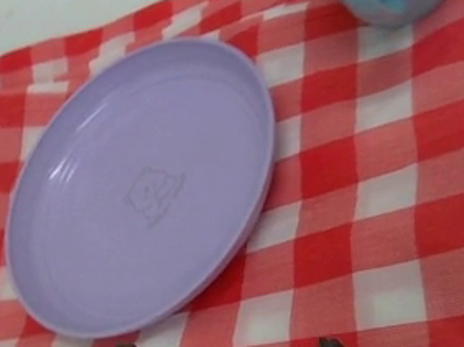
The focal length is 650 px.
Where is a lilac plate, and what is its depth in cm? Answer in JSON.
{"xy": [142, 185], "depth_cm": 41.0}
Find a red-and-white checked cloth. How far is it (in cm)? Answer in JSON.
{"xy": [441, 227], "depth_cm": 28.4}
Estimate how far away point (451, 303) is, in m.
0.273
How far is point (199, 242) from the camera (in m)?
0.368
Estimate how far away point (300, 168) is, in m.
0.353
